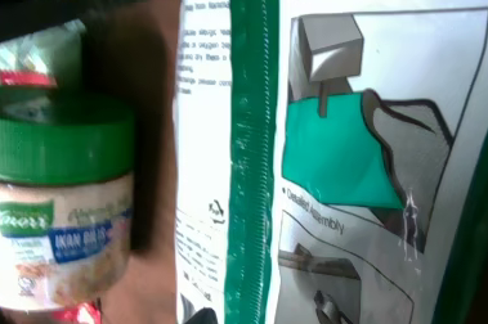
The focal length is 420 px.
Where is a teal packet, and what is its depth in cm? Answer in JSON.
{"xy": [376, 59], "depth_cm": 8.9}
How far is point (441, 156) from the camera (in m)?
0.08
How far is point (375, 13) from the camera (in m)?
0.09
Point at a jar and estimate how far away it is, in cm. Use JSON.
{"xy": [44, 139], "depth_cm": 15.3}
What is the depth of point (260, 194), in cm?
12.7
